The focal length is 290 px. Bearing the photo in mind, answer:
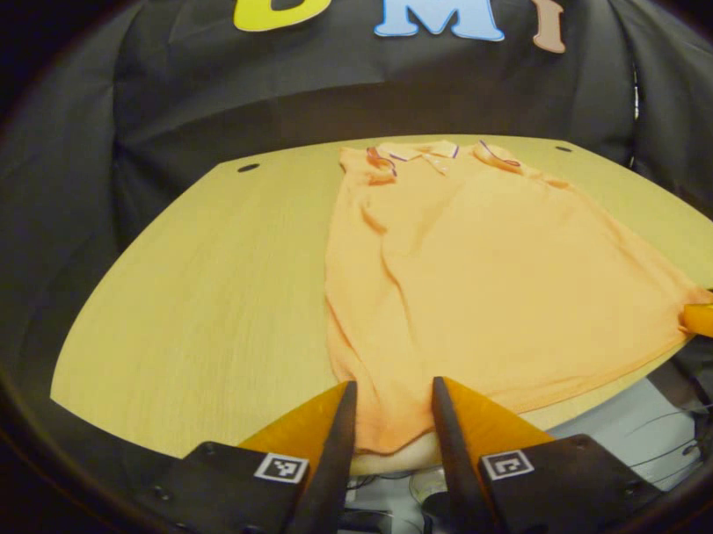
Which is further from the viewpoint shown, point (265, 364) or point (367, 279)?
point (367, 279)

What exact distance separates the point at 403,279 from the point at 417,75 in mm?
763

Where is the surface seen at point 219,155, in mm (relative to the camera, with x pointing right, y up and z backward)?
(-451, 394, -762)

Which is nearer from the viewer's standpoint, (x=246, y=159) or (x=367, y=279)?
(x=367, y=279)

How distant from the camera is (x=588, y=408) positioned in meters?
0.112

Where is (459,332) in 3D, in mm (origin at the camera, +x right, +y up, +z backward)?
(73, -54, -188)

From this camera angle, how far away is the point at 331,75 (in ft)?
2.049

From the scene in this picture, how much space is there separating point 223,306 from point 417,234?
0.215m

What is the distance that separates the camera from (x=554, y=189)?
0.368 m

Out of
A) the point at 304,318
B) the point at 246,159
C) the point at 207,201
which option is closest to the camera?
the point at 304,318

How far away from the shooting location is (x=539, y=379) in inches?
5.61

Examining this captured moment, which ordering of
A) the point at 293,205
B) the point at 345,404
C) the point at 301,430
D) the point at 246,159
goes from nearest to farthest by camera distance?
1. the point at 301,430
2. the point at 345,404
3. the point at 293,205
4. the point at 246,159

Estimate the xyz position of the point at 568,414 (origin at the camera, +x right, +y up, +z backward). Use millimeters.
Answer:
(128, -108, -115)

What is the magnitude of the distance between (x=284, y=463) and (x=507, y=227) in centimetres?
32.7

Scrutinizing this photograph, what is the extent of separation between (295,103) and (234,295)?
70.6 centimetres

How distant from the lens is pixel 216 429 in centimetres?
14.3

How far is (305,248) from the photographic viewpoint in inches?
12.18

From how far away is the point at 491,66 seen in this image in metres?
0.552

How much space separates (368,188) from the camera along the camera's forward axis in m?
0.420

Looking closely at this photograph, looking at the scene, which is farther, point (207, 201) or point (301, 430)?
point (207, 201)

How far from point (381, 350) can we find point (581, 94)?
992 mm

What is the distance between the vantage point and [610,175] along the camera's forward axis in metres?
0.450

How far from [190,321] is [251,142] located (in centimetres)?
72.9
